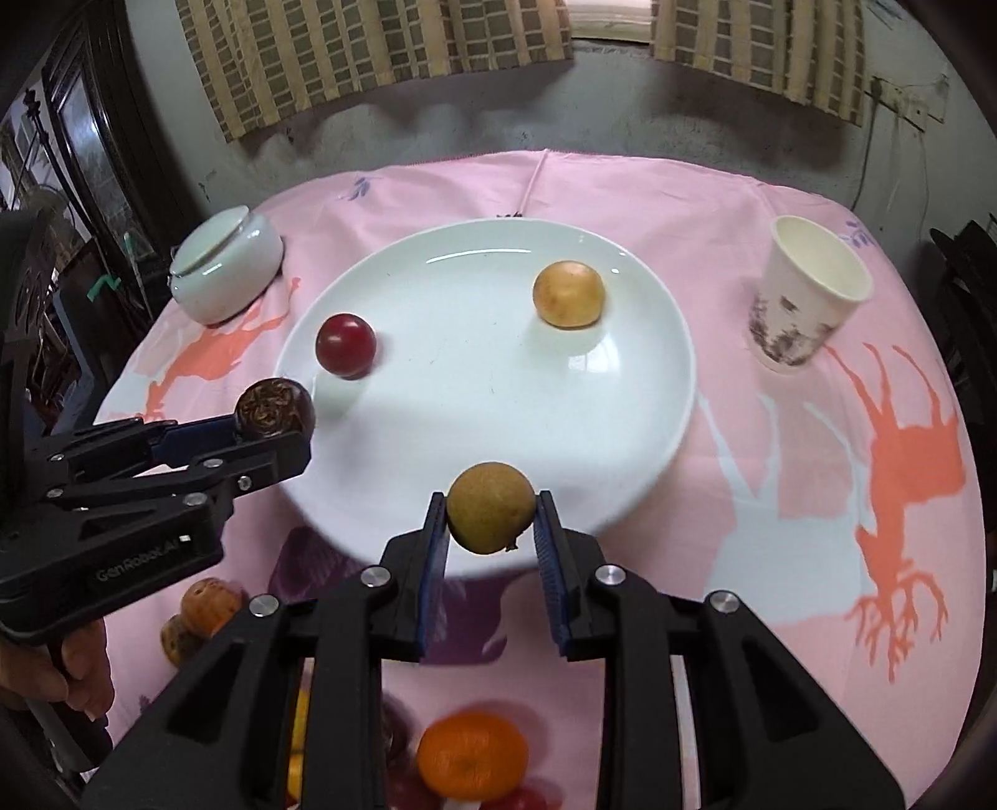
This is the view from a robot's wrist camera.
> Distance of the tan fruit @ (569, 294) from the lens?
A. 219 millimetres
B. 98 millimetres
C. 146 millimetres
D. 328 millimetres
A
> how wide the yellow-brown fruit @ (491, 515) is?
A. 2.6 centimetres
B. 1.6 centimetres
A
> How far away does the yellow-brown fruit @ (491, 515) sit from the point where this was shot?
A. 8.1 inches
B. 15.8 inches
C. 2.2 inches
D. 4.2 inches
D
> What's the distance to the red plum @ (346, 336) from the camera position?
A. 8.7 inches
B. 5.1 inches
A
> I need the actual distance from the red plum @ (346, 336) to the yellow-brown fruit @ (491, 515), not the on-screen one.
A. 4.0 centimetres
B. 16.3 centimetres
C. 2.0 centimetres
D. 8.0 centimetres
B
